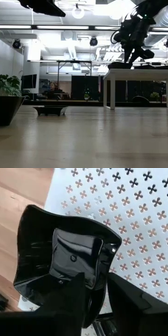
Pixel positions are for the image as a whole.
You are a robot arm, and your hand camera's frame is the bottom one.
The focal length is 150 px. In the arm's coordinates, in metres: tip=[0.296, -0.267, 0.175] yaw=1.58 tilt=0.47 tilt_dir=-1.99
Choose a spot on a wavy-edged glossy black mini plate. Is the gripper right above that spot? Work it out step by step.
Wavy-edged glossy black mini plate: pixel (57, 261)
Where the gripper would land: (101, 274)
Offset right in the image ≈ -0.042 m
Offset up in the image ≈ 0.005 m
Image right, in the arm's axes = (cos(yaw), sin(yaw)) = (cos(1.58), sin(1.58)) = (-0.009, 1.000)
Image up, in the arm's axes = (-sin(yaw), cos(yaw)) = (-1.000, -0.009)
Move = offset right * image right + offset up * image up = -0.042 * (-0.009, 1.000) + 0.005 * (-1.000, -0.009) = (-0.005, -0.042) m
Target = tip + move = (0.296, -0.267) + (-0.005, -0.042) = (0.291, -0.309) m
Length of the move = sqrt((-0.005)^2 + (-0.042)^2) = 0.042 m
Lined up (within 0.02 m)? 0.042 >= 0.02, so no
